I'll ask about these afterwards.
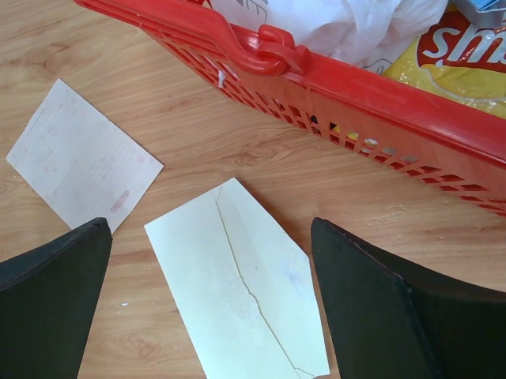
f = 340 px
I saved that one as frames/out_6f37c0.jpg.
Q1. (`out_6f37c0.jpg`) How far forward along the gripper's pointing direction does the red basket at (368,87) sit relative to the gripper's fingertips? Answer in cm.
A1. Approx. 2.8 cm

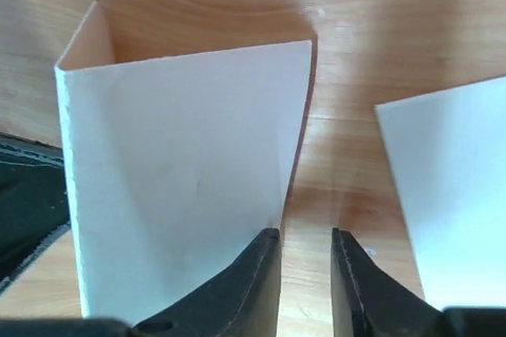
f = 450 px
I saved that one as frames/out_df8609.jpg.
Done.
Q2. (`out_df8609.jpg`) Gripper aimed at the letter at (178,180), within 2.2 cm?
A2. No

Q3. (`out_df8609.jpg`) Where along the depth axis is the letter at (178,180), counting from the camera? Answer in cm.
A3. Approx. 13.2 cm

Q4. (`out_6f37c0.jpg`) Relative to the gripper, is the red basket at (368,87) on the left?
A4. No

